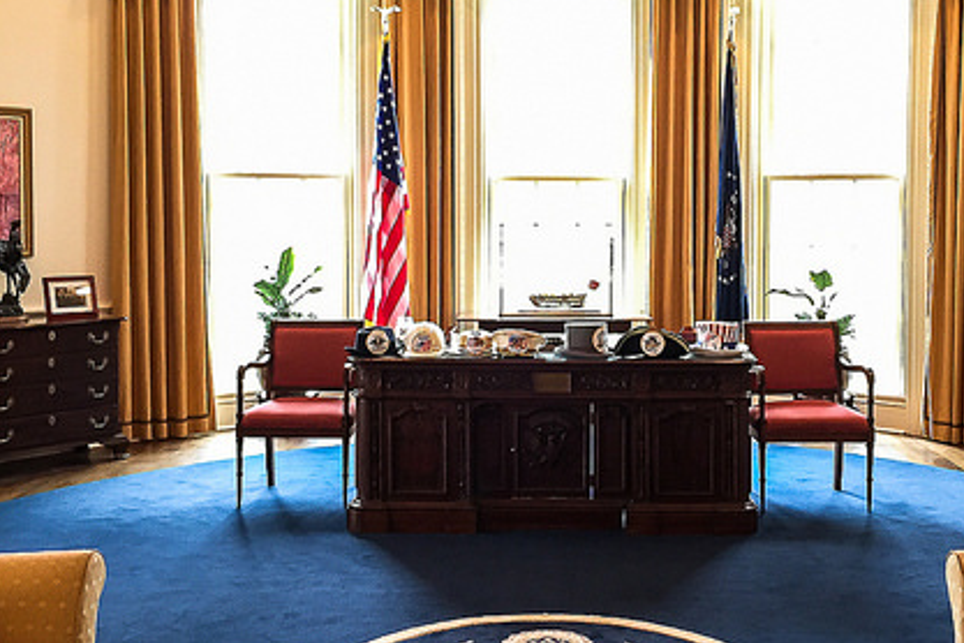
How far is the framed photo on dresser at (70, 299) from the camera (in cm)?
706.2
